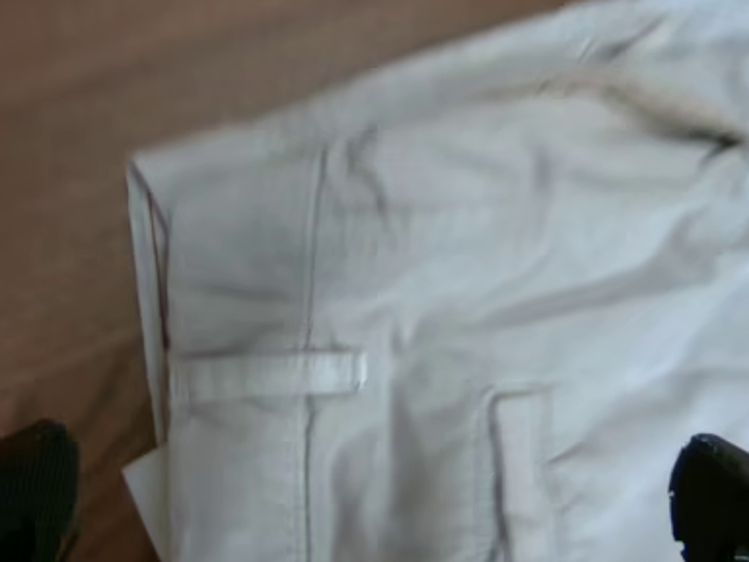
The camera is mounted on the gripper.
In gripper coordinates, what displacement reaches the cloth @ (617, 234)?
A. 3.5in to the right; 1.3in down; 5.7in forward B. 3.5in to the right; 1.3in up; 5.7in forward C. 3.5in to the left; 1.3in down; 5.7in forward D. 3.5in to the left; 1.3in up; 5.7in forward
A

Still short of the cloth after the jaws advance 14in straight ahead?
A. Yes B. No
B

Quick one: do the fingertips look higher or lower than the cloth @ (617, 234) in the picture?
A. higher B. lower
B

